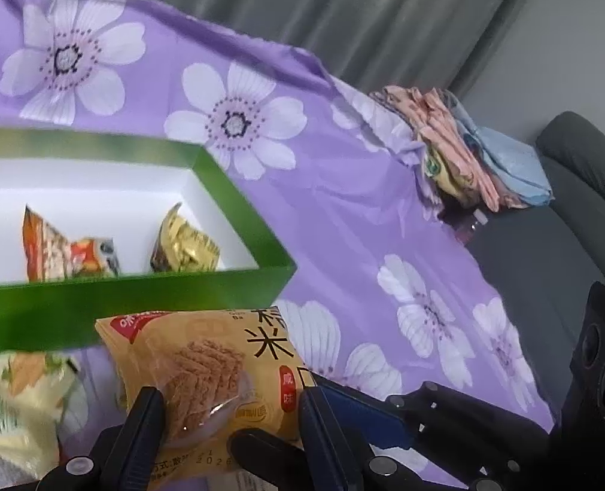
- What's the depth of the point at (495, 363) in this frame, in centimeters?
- 60.2cm
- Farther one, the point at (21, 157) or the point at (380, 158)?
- The point at (380, 158)
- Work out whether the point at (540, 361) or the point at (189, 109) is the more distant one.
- The point at (540, 361)
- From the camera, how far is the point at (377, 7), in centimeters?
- 101.7cm
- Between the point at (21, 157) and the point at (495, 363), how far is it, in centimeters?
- 77.0cm
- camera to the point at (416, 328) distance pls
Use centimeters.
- 47.9cm
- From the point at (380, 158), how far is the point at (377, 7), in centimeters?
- 70.7cm
